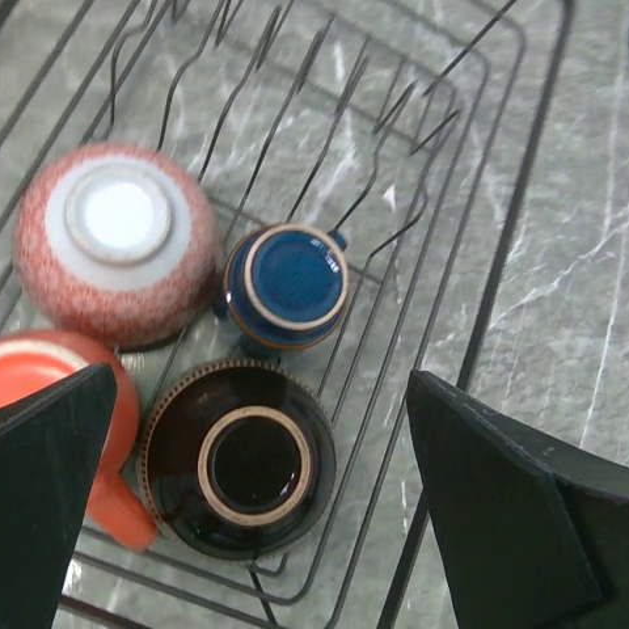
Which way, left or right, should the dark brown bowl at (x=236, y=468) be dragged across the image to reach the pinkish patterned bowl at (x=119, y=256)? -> left
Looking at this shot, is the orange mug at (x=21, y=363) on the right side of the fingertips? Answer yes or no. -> No
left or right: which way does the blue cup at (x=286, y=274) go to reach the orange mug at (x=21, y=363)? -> left
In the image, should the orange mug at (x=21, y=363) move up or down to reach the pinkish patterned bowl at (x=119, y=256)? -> up
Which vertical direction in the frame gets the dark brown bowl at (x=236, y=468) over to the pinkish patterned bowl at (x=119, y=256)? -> up
